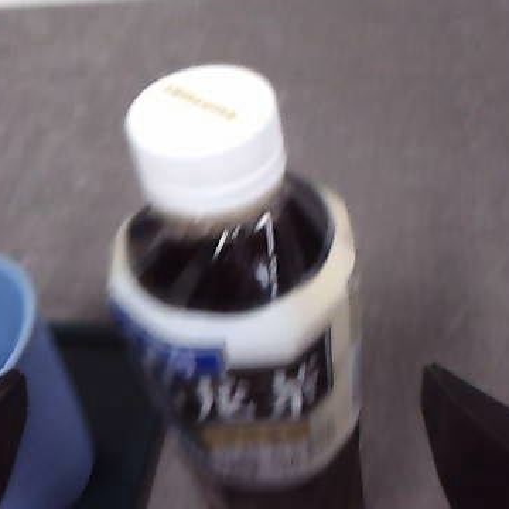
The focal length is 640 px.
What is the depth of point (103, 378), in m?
0.328
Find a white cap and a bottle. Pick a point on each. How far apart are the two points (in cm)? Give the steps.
White cap: pixel (204, 125), depth ≈ 12.5 cm
Bottle: pixel (232, 276), depth ≈ 13.3 cm
Offset in the image plane ≈ 3.1 cm
Depth offset = 13.3 - 12.5 = 0.8 cm
Distance = √(offset in the image plane² + depth offset²) = √(3.1² + 0.8²) = 3.2 cm
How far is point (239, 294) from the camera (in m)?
0.133
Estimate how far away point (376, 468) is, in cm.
27.8
